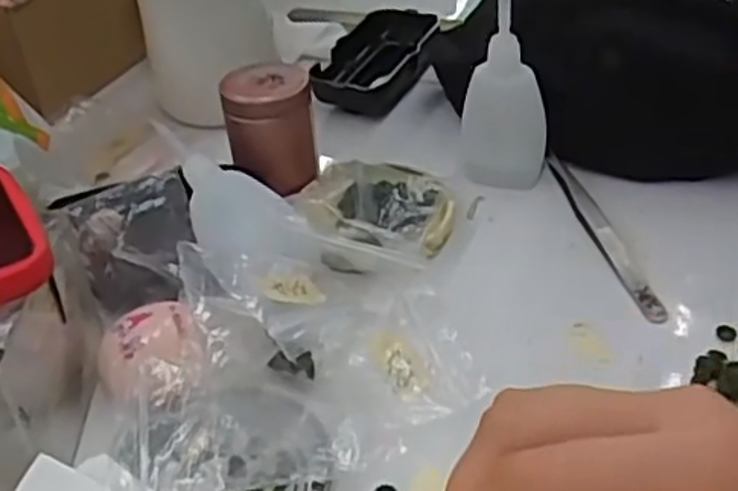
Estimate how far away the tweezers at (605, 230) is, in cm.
42.8
